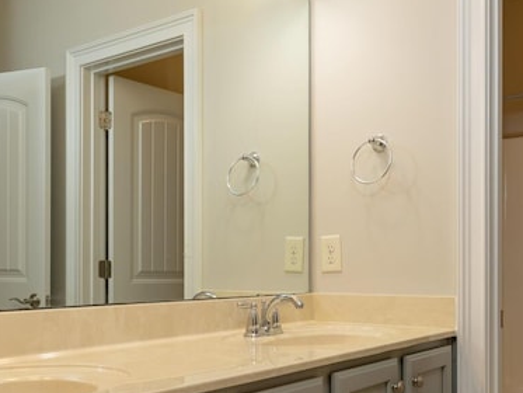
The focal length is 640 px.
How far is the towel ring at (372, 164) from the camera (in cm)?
202.1
